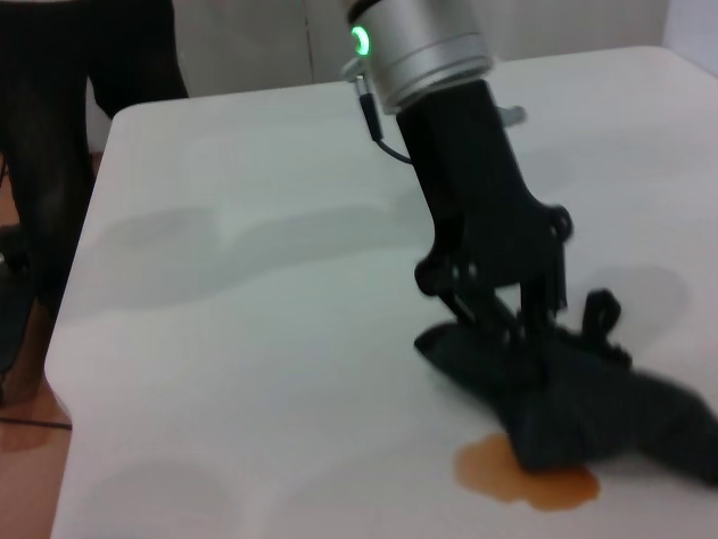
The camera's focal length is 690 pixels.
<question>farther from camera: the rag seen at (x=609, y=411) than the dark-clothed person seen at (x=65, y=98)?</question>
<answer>Nope.</answer>
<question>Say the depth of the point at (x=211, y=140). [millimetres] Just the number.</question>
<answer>627</answer>
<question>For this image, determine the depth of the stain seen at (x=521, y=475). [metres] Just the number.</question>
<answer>0.320</answer>
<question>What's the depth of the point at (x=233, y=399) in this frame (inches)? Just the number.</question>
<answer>14.7</answer>
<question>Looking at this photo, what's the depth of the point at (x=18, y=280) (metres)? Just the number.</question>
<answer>1.669</answer>
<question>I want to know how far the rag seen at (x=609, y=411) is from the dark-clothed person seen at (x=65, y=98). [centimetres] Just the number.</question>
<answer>108.3</answer>
